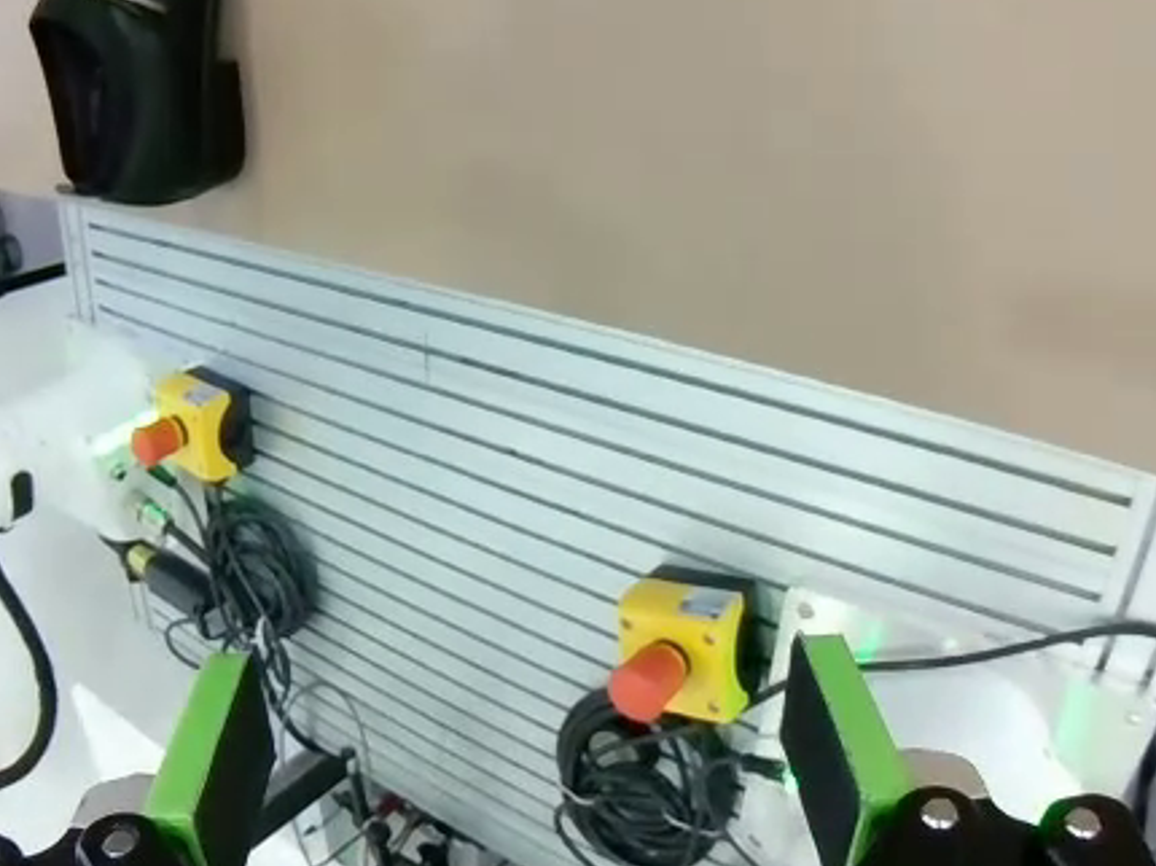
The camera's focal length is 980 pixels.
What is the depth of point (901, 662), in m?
0.513
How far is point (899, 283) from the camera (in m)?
0.346
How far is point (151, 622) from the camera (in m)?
1.165
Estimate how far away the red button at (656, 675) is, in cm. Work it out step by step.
True size ≈ 5.1 cm
Edges: (620, 712), (681, 651)
Apparent size = √((681 - 620)² + (712 - 651)²) = 86 px
Distance = focal length · true size / apparent size = 980 · 5.1 / 86 = 58.1 cm
